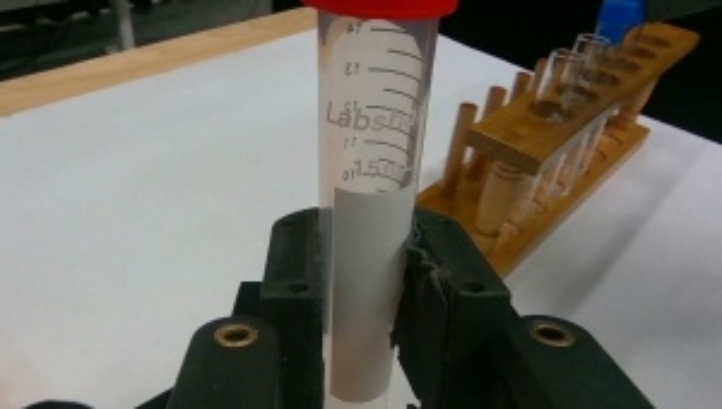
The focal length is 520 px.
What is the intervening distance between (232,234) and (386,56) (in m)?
0.234

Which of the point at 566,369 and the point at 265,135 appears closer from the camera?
the point at 566,369

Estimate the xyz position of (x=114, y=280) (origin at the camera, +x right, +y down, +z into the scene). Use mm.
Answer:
(-122, 37, 247)

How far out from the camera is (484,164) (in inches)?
12.99

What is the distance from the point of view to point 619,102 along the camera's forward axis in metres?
0.286

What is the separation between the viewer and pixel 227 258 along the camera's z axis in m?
0.270

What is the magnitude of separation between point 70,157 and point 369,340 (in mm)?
299

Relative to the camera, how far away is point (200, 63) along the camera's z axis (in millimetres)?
446

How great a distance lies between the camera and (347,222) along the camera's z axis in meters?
0.077

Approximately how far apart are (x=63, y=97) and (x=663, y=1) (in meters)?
0.409

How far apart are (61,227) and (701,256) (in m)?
0.369

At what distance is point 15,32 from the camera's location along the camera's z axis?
185.9 cm

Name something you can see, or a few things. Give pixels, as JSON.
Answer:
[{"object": "red-capped clear tube", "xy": [369, 188]}]

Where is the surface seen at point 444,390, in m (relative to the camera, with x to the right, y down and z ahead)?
(0.011, 0.025, 0.070)

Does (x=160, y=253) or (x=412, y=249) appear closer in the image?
(x=412, y=249)

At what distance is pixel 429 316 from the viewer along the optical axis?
74 mm

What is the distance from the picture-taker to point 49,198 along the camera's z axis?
0.287 m

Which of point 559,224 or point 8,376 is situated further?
point 559,224
